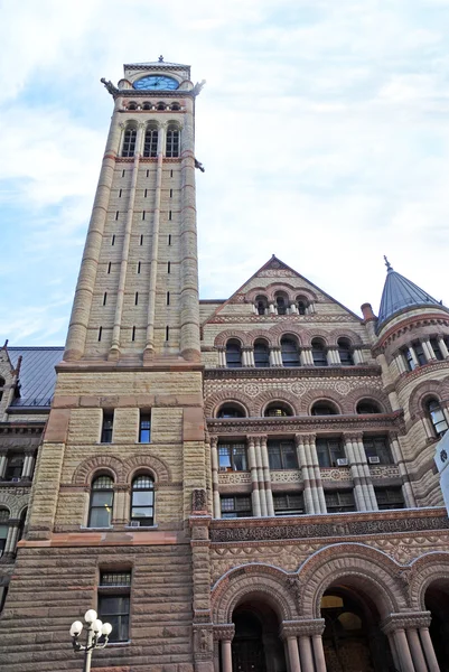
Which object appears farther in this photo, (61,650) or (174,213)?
(174,213)

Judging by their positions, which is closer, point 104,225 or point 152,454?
point 152,454

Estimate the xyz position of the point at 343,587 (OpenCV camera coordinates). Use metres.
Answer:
(4.41, 9.34, 21.00)

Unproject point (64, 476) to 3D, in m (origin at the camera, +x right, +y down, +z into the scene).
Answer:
(-5.89, 5.17, 20.77)

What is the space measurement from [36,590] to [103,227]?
20.3 metres

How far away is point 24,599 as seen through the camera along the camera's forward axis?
1744cm

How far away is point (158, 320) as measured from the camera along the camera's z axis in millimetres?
27578

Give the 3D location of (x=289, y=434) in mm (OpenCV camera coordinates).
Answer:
(2883, 4349, 25078)

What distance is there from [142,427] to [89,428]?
6.98ft

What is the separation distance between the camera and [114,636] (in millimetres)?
17406

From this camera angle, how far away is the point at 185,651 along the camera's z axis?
55.2ft

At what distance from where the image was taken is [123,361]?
2527 centimetres

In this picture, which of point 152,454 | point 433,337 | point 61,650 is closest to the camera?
point 61,650

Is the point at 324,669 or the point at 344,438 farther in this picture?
the point at 344,438

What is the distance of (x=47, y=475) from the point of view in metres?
20.5

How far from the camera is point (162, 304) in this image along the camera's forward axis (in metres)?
28.5

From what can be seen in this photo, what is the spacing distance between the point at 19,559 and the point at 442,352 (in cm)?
1945

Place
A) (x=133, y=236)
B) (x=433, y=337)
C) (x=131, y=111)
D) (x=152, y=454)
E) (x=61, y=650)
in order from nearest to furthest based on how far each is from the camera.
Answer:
(x=61, y=650), (x=152, y=454), (x=433, y=337), (x=133, y=236), (x=131, y=111)

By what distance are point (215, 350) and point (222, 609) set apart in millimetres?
13446

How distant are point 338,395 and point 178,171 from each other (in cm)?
1863

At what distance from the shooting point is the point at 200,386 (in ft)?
79.3

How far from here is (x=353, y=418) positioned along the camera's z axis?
83.8ft

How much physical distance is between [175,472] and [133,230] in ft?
53.4
